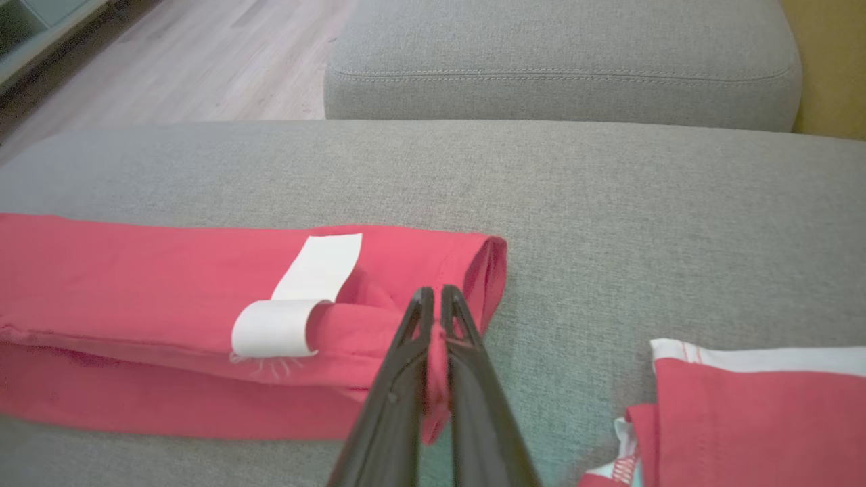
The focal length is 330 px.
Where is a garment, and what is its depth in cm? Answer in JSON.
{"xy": [91, 269], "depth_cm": 18.5}
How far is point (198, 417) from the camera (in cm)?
15.9
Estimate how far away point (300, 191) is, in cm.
24.3
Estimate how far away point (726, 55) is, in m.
0.305
